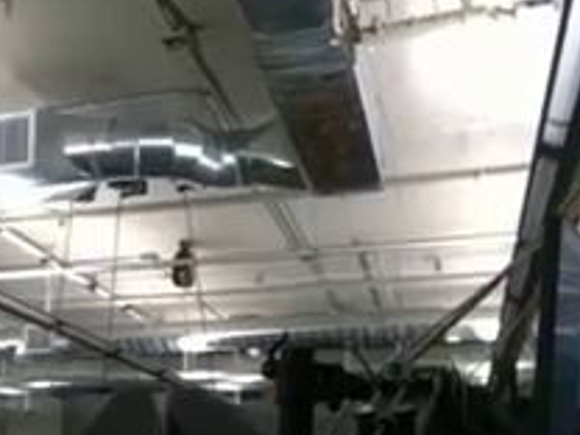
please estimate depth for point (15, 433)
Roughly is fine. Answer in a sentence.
From the viewpoint of this photo, point (15, 433) is 425 centimetres away.
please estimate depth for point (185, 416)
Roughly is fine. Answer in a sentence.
From the viewpoint of this photo, point (185, 416) is 9 centimetres away.
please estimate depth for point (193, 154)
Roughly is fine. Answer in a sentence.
From the viewpoint of this photo, point (193, 154) is 322 centimetres away.
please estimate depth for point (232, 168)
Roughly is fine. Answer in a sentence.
From the viewpoint of this photo, point (232, 168) is 331 centimetres away.
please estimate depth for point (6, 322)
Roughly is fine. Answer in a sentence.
From the viewpoint of this photo, point (6, 322) is 451 centimetres away.
